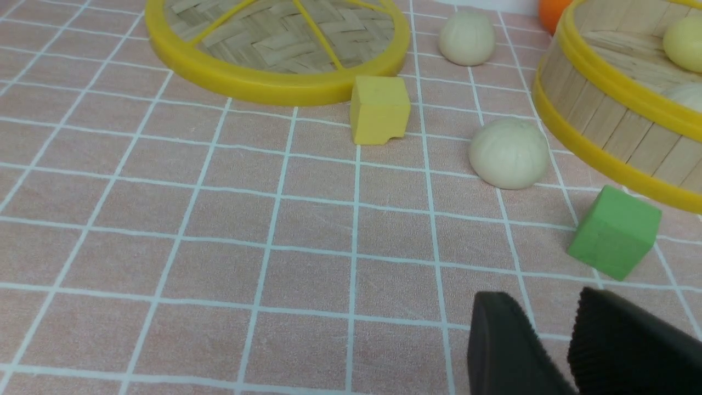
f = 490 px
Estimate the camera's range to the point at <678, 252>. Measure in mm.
320
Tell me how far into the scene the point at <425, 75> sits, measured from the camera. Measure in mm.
430
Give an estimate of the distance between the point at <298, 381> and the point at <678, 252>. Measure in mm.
256
